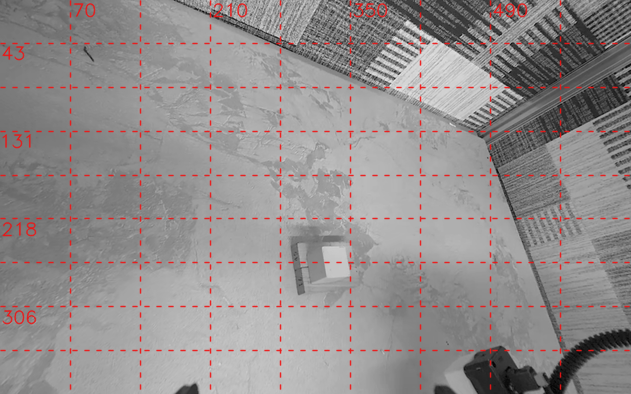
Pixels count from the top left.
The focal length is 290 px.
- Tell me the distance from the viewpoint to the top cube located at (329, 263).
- Approximately 11.2 inches.
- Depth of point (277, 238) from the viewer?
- Approximately 12.5 inches.
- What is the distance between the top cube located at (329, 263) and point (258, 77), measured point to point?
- Approximately 9.9 inches.
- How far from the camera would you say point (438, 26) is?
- Approximately 19.4 inches.
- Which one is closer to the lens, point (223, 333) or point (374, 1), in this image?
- Point (223, 333).
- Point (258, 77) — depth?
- Approximately 15.6 inches.
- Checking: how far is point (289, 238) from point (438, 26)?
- Approximately 16.5 inches.
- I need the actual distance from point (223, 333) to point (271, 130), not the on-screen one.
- Approximately 8.9 inches.
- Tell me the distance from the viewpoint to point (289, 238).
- Approximately 12.8 inches.
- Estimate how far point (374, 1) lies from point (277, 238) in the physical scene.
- Approximately 14.2 inches.
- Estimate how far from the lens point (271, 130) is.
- Approximately 14.6 inches.
